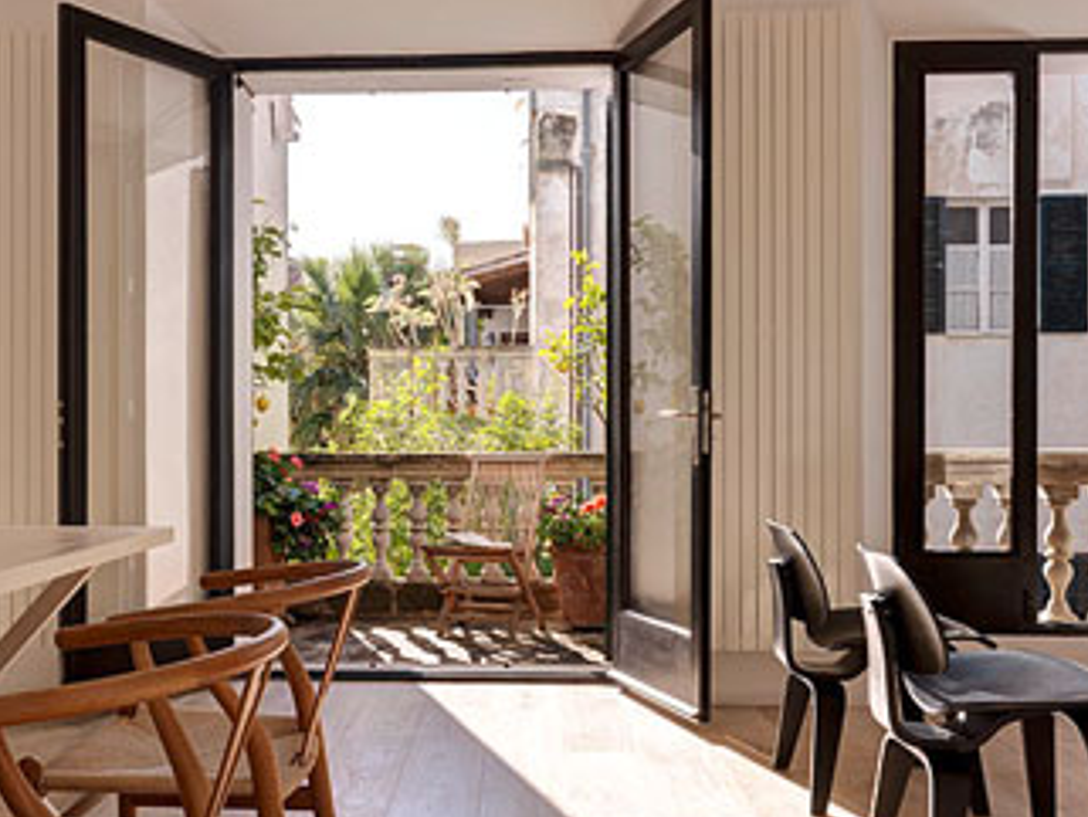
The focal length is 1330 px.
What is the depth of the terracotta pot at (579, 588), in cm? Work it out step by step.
Edge pixels: (576, 548), (579, 630)
True size ≈ 41.5 cm
Apparent size = √((579 - 576)² + (630 - 548)²) = 82 px
Depth = focal length × true size / apparent size = 1330 × 41.5 / 82 = 673.1 cm
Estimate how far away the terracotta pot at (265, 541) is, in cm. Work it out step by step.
Edge pixels: (260, 515), (264, 566)
True size ≈ 27.1 cm
Apparent size = √((264 - 260)² + (566 - 515)²) = 51 px
Depth = focal length × true size / apparent size = 1330 × 27.1 / 51 = 706.7 cm
